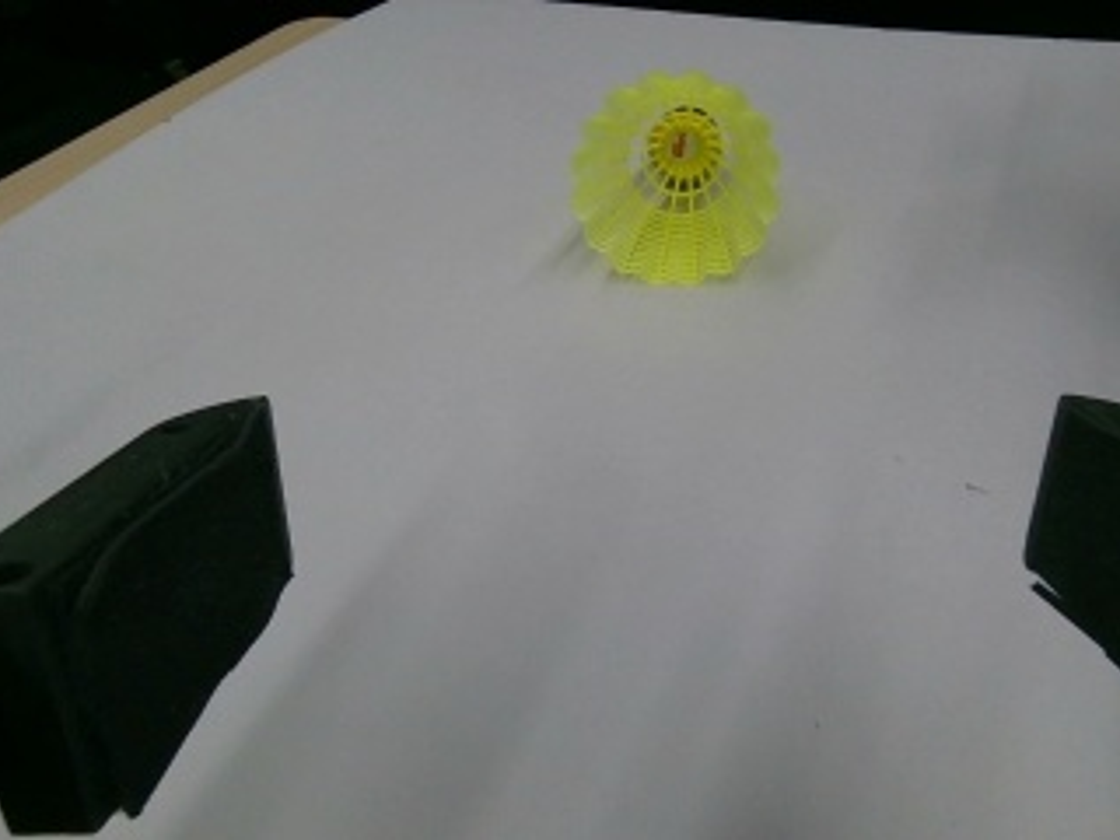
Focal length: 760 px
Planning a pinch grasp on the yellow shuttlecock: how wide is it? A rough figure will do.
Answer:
around 63 millimeters
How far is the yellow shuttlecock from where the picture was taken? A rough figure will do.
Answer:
around 249 millimeters
